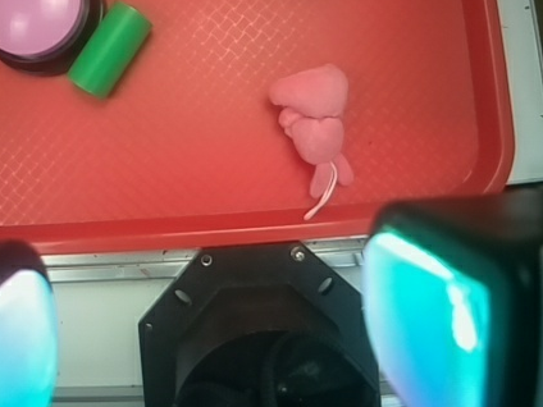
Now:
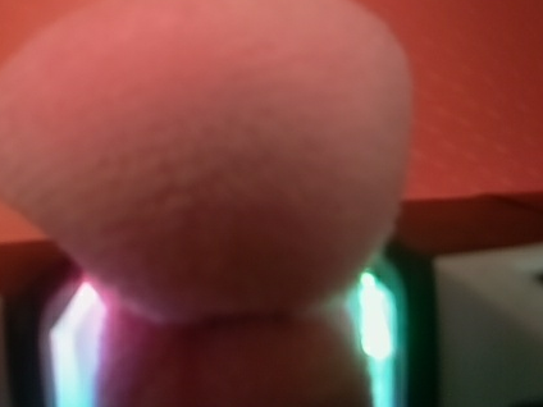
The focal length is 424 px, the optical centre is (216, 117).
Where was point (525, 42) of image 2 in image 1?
[432, 72]
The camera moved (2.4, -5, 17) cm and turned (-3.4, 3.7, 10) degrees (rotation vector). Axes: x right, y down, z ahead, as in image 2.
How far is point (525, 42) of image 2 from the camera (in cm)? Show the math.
In image 1: (432, 72)
Lens distortion: too large to triangulate
Estimated depth ≈ 13.3 cm
